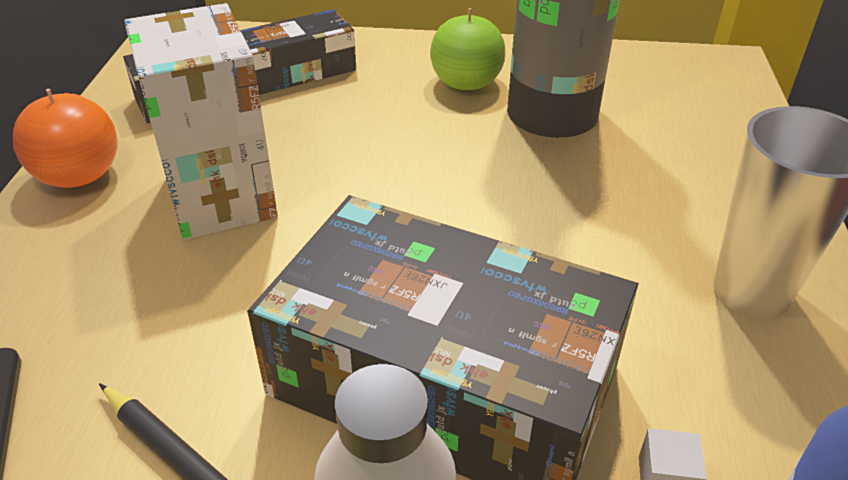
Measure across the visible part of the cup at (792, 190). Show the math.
Real span ~ 12.7 cm
Edge pixels: (765, 318), (810, 108)
Apparent span = sqrt((810 - 765)**2 + (318 - 108)**2) = 215 px
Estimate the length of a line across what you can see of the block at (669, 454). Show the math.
Real span ~ 3.0 cm
Edge pixels: (639, 454), (702, 454)
Apparent span = 702 - 639 = 63 px
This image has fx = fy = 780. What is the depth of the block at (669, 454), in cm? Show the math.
Distance = focal length * real span / apparent span = 780 * 3.0 / 63 = 37.1 cm
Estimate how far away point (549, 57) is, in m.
0.577
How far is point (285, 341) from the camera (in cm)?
38.8
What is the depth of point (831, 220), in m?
0.416
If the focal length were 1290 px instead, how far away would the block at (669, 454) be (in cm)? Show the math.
Distance = focal length * real span / apparent span = 1290 * 3.0 / 63 = 61.4 cm
